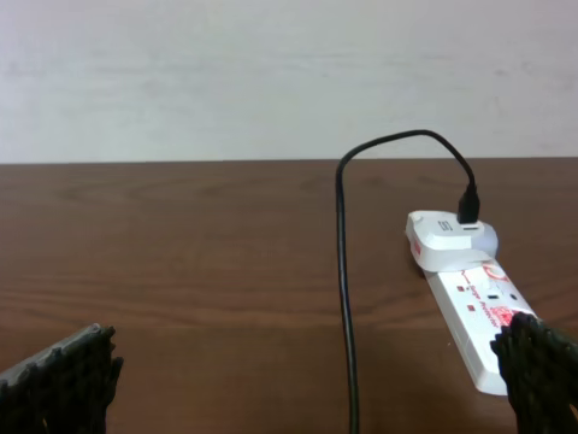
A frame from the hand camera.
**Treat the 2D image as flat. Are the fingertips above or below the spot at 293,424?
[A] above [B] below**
[A] above

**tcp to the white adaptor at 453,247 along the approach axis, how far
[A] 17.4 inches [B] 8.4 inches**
[B] 8.4 inches

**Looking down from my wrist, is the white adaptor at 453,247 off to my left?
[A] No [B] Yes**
[A] No

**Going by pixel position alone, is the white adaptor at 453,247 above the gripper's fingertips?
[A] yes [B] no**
[A] yes

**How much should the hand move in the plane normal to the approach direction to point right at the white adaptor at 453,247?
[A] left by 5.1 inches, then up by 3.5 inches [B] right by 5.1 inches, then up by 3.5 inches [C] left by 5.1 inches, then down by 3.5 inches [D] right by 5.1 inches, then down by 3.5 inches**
[D] right by 5.1 inches, then down by 3.5 inches

